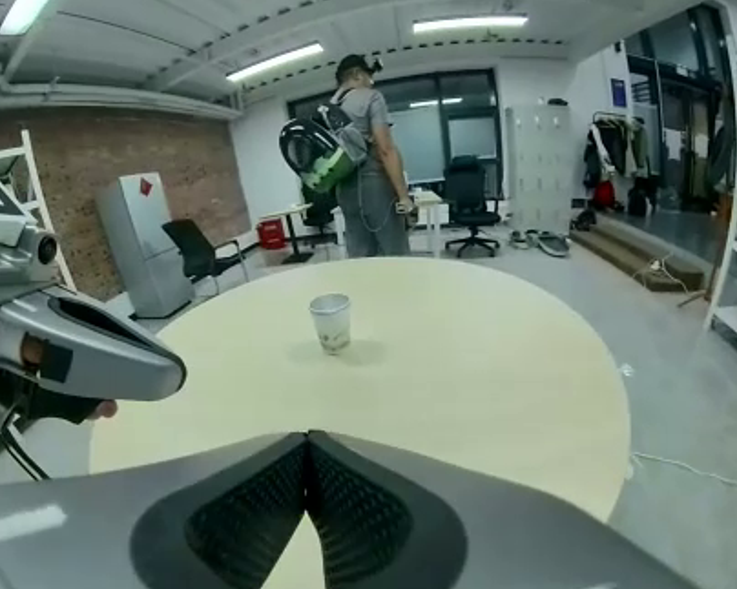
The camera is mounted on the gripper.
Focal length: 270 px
depth at the spot at pixel column 137, row 217: 2059 mm.
depth to the spot at pixel column 475, row 347: 485 mm.
the spot at pixel column 259, row 529 distance from the spot at pixel column 462, row 413: 342 mm.
the spot at pixel column 259, row 529 depth estimate: 66 mm.
